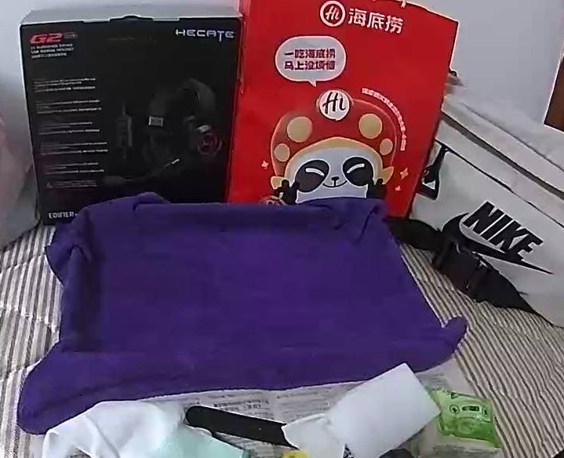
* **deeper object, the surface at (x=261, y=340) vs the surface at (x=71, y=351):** The surface at (x=261, y=340).
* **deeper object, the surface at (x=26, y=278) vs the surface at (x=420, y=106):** The surface at (x=420, y=106).
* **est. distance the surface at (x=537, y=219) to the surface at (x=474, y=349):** 6.6 inches.
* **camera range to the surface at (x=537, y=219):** 19.6 inches.
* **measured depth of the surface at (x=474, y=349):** 18.3 inches.
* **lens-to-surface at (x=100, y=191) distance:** 19.5 inches.
